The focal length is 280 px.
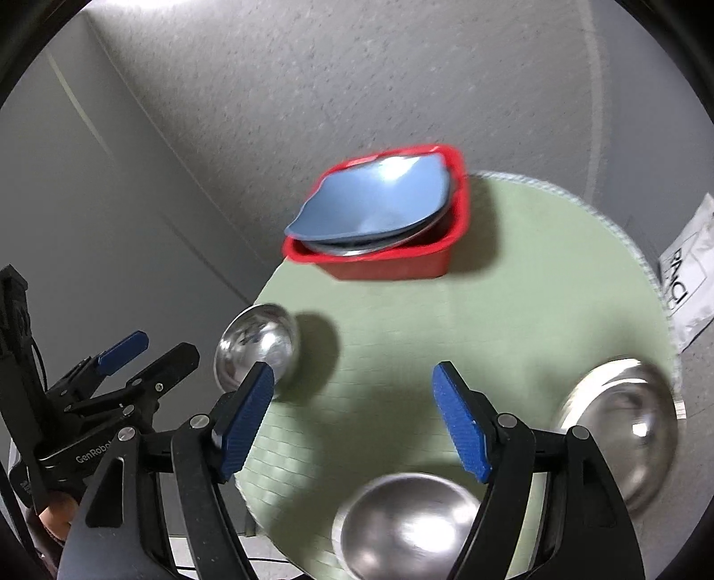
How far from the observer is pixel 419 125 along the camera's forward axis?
89.5 centimetres

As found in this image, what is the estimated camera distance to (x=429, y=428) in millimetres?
230

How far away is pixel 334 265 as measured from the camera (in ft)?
1.069

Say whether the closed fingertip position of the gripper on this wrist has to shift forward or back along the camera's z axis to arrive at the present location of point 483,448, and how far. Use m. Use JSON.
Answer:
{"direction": "back", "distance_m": 0.068}

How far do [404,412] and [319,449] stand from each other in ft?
0.324

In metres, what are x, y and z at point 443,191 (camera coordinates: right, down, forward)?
(0.097, -0.109, 0.267)

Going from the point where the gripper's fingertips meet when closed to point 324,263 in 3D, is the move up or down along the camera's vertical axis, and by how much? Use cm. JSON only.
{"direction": "up", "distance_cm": 7.2}

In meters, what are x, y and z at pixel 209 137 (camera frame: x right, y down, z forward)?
(-0.627, -0.684, 0.941)

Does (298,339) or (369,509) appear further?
(298,339)

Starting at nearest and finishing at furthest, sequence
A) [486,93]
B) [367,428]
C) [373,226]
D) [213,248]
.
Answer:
[367,428] < [373,226] < [486,93] < [213,248]

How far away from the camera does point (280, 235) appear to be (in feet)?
4.609

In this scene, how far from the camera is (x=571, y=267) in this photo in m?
0.251

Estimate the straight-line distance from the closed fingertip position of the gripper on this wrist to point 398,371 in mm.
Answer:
161

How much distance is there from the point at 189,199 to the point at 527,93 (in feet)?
5.052

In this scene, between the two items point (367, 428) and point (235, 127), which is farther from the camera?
point (235, 127)

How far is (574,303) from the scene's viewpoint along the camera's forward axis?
22.9cm

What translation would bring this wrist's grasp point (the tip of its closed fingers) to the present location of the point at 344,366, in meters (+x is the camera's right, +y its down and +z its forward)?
(-0.010, 0.046, 0.173)

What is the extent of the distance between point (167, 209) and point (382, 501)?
126.1 cm

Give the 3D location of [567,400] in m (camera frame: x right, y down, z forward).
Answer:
(0.202, 0.101, 0.184)

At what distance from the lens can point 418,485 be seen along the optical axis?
0.565ft

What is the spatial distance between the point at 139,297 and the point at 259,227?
0.734 metres

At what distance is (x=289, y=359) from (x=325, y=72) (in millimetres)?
978

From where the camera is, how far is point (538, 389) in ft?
0.670

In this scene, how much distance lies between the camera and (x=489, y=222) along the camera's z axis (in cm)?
33.7

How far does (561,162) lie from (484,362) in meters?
1.248

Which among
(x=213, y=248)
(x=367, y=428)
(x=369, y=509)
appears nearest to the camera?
(x=369, y=509)

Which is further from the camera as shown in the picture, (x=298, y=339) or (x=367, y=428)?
(x=298, y=339)
